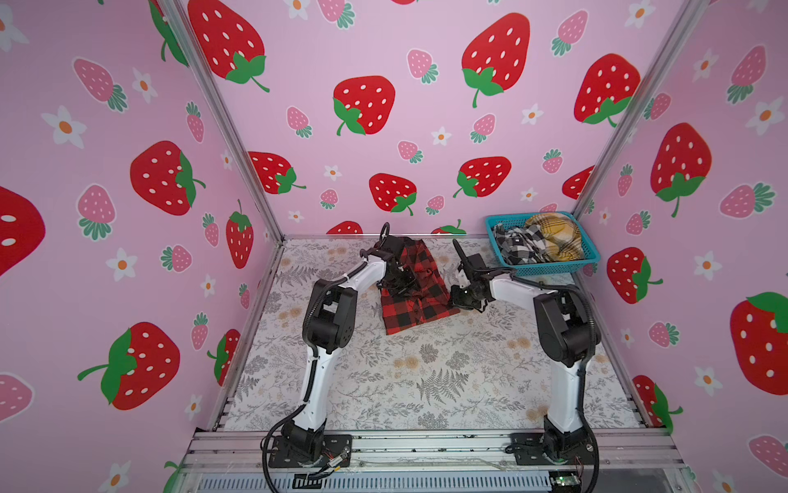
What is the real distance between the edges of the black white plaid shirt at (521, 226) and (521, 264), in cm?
18.0
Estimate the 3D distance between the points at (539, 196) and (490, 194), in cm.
19.1
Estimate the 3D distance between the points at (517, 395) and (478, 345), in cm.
17.2
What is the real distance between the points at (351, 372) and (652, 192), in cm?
98.7
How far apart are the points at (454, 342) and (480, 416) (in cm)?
21.7
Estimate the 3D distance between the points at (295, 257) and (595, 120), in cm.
111.8
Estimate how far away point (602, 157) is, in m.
0.991
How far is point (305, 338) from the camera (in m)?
0.621
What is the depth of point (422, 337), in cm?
95.7
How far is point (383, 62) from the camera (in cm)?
79.8
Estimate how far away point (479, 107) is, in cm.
88.1
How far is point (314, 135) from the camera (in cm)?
94.6
